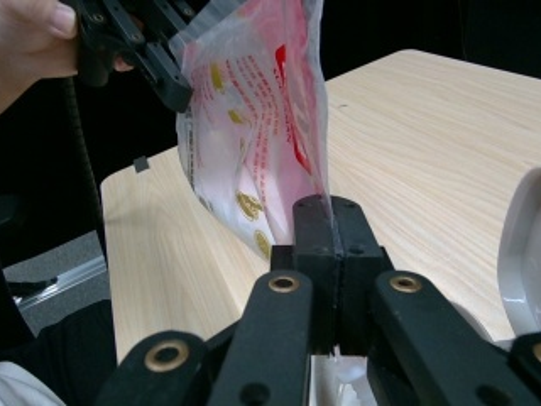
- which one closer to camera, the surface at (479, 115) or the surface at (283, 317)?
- the surface at (283, 317)
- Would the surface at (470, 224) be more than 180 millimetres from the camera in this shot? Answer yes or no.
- yes
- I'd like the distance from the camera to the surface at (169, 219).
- roughly 451 millimetres
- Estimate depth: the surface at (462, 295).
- roughly 271 millimetres
